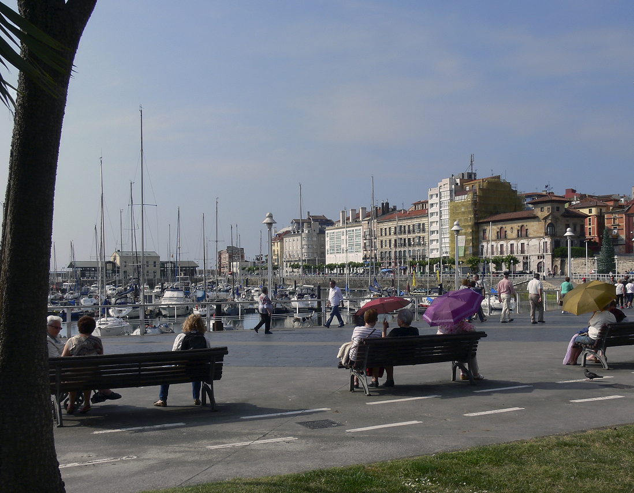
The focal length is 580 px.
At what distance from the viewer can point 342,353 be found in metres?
9.84

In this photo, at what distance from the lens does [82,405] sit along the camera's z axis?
8.59 meters

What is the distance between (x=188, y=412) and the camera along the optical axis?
830 centimetres

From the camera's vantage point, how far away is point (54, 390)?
24.5ft

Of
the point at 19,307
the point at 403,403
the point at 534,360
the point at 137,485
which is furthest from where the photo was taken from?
the point at 534,360

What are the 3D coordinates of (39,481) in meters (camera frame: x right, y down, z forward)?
(-1.86, 1.58, 3.92)

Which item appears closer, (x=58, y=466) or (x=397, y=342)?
(x=58, y=466)

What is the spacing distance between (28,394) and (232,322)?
144 feet

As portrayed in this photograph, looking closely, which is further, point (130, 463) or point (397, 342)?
point (397, 342)

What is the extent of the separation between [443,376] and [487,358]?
8.08ft

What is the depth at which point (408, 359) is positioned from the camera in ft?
30.7

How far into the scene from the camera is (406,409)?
8.11m

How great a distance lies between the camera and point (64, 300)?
69438mm

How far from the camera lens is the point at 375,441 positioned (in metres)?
6.45

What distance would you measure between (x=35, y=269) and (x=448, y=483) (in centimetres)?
364

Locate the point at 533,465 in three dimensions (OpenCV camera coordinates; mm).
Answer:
(1941, 1964, 5227)

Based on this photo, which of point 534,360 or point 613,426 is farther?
point 534,360

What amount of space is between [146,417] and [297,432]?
240cm

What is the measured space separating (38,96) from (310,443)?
14.5 ft

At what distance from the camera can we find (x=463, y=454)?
568 centimetres

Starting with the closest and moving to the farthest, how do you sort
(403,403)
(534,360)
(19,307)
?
(19,307), (403,403), (534,360)

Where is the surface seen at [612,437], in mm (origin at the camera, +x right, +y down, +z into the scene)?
(3089, 2001, 6094)

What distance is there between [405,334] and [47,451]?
673 cm
